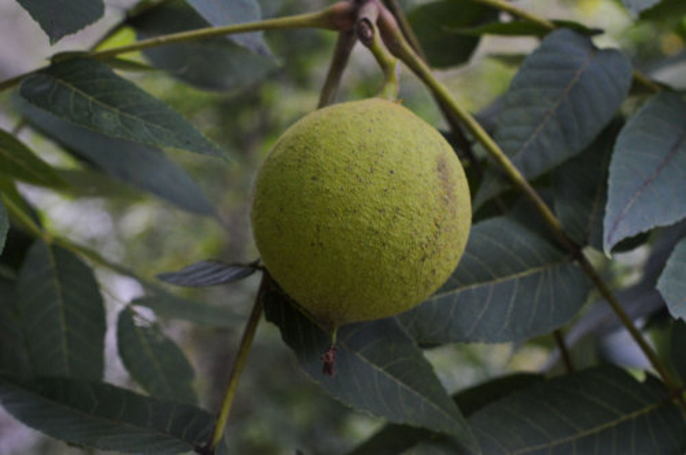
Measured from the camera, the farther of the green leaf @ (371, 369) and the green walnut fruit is the green leaf.
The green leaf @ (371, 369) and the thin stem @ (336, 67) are 3.2 in apart.
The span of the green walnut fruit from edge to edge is 1.9 in.
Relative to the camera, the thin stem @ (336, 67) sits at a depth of 10.7 in.
